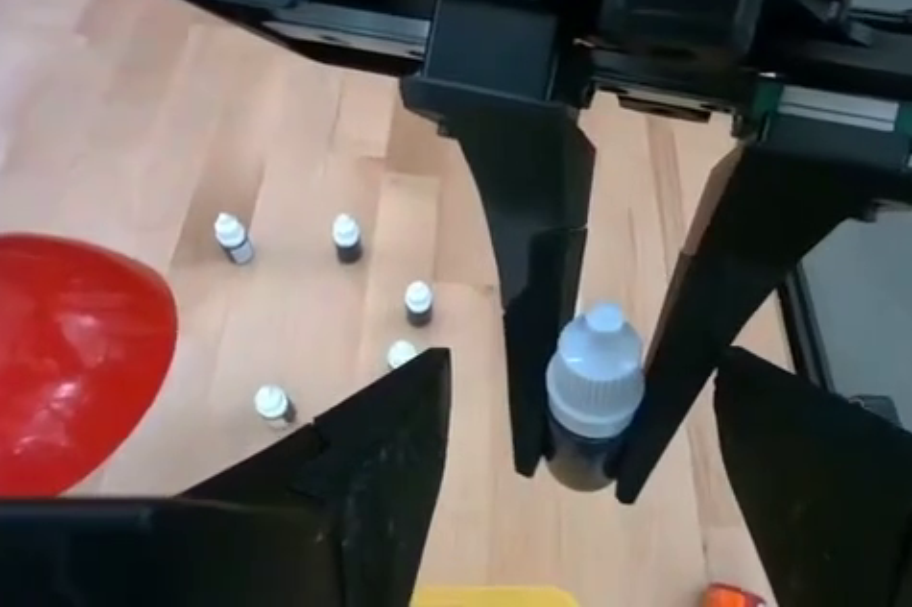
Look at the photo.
Q1. lateral offset of the white-capped bottle at (596,379) from the end effector's fingertips. I need it in centimeters.
A1. 0.1 right

Q2. For the fingers to point straight at the cap at (271,396), how much horizontal and vertical travel is needed in centimeters?
A2. 16.8 left; 14.4 down

Q3. How far forward must the end effector still travel before its fingertips come level with the red cone-shaped lamp at (41,312) in centimeters? Digits only.
A3. 10.8

Q4. How far must you still advance to be level with the cap at (271,396) in centimeters? Digits only.
A4. 22.7

